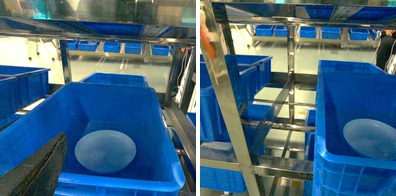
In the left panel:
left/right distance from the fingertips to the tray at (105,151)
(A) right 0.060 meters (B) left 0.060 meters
(B)
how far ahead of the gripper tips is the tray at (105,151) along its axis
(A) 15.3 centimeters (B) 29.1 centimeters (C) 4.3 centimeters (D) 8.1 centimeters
(B)
